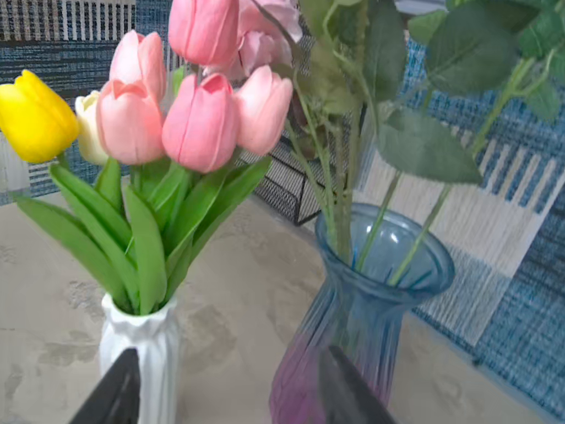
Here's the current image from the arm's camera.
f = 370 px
If the white ribbed vase located at x=151, y=333 stays put and the stem located at x=375, y=230 is nudged sideways toward it, is the stem located at x=375, y=230 nudged right or left? Answer: left
Does the white ribbed vase located at x=151, y=333 sit sideways between the stem located at x=375, y=230 and the image's left edge? Answer: yes
If a waterline drawn on the image rose steadily from its bottom edge, which of the stem located at x=375, y=230 or the white ribbed vase located at x=151, y=333 would it reach last? Answer: the stem
